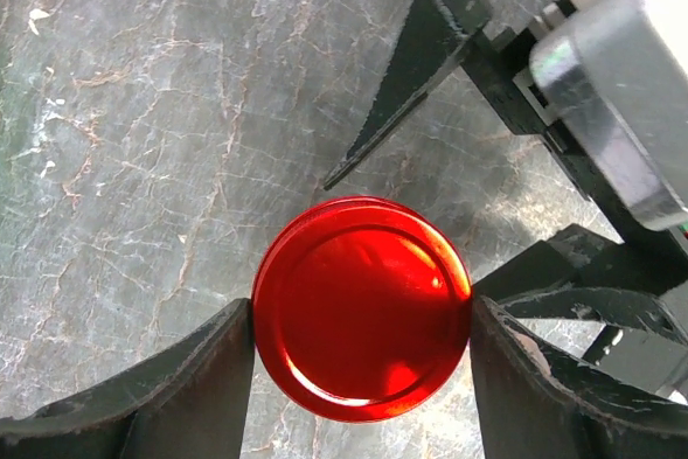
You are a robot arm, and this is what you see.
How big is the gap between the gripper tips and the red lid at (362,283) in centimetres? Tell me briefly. Measured from the fingertips, the red lid at (362,283) is 1.6 centimeters away.
